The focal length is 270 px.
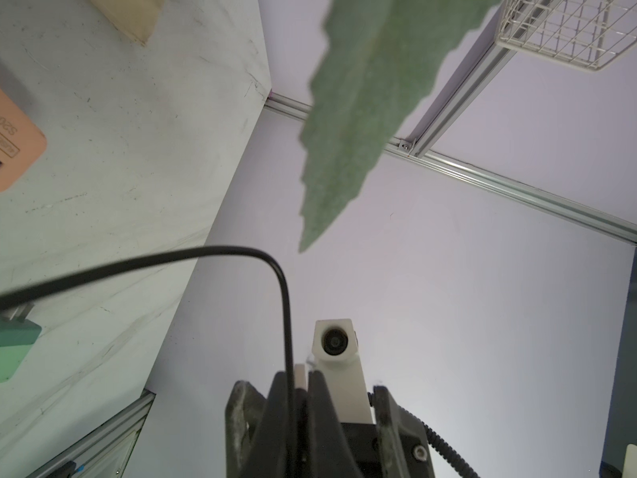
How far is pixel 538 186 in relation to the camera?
0.649 metres

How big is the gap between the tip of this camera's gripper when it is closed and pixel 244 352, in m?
0.579

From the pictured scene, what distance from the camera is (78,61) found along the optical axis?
20.6cm

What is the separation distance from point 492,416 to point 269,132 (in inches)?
31.63

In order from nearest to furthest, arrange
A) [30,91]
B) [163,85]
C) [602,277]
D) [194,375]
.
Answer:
[30,91] → [163,85] → [194,375] → [602,277]

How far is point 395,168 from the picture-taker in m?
0.688

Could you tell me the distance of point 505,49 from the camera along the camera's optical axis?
0.387 m

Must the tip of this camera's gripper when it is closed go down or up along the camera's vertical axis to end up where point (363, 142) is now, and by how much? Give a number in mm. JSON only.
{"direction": "up", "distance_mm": 67}

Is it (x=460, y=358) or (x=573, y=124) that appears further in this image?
(x=460, y=358)

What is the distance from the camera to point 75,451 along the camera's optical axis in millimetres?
374

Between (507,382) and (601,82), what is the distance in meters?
0.548

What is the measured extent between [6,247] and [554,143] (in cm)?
77.7

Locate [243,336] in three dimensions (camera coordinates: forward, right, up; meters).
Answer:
(0.618, -0.177, -0.213)

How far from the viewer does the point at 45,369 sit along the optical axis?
27.8 centimetres

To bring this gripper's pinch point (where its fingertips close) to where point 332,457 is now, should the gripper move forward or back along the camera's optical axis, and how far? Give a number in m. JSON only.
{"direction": "back", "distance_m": 0.034}

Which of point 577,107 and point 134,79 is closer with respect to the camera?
point 134,79

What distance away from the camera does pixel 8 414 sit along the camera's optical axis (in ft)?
0.830

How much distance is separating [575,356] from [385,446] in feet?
2.434

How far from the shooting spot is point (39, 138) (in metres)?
0.171

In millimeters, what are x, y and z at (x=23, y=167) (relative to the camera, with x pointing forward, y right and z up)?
(167, -200, 45)

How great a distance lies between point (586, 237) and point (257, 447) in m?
0.885

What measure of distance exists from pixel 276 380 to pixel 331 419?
0.075 feet

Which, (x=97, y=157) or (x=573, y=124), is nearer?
(x=97, y=157)

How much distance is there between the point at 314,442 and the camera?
65 mm

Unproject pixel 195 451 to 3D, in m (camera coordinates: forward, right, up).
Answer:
(0.583, -0.275, -0.442)

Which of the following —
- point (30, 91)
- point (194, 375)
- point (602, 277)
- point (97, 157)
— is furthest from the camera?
point (602, 277)

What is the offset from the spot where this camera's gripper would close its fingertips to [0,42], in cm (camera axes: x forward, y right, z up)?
(6.2, -19.9, 16.8)
